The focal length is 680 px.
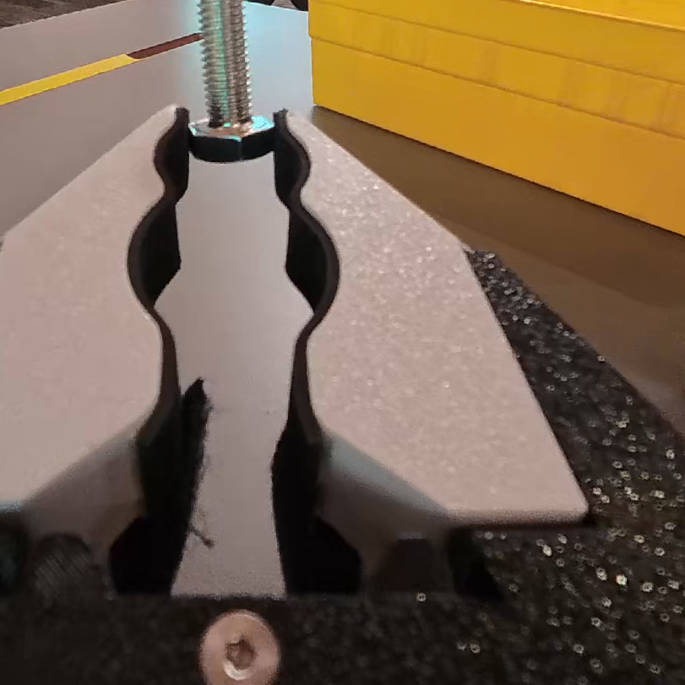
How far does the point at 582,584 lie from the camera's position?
6.8 cm

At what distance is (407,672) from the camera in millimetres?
57

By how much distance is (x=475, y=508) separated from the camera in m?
0.072

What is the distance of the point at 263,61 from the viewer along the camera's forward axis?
55.8 centimetres

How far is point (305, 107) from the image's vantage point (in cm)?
47.6

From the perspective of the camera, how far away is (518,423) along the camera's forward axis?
79 millimetres

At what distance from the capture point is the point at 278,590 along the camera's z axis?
0.194 meters
